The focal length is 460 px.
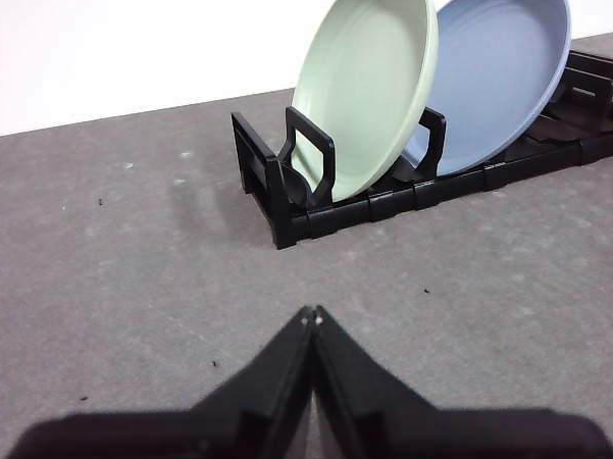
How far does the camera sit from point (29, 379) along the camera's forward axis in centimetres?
27.4

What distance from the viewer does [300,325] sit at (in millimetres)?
114

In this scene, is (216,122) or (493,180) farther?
(216,122)

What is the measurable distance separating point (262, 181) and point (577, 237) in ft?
0.806

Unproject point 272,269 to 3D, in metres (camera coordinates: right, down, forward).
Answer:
(-0.025, 0.030, 0.345)

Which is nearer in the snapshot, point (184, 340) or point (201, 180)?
point (184, 340)

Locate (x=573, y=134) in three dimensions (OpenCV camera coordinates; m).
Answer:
(0.264, -0.094, 0.456)

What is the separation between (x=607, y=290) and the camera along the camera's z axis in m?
0.299

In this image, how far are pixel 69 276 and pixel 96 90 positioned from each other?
393 millimetres

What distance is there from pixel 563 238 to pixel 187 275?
28.5cm

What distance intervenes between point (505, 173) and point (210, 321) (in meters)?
0.291

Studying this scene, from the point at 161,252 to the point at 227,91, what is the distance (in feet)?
1.351

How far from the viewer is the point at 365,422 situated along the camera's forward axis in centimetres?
6.6

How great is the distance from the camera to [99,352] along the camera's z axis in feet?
0.944

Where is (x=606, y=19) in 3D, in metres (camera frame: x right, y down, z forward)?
(0.584, -0.409, 0.894)

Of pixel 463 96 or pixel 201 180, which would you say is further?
pixel 201 180

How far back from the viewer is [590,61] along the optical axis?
0.494m

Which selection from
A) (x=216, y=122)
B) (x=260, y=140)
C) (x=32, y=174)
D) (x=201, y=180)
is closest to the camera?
(x=260, y=140)

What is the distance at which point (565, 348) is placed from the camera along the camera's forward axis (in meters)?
0.264

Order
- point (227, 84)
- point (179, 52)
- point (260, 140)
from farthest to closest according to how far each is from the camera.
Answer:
point (227, 84)
point (179, 52)
point (260, 140)

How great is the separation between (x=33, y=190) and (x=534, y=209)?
19.06 inches

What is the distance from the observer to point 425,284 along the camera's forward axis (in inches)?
12.53

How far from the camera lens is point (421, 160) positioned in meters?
0.406
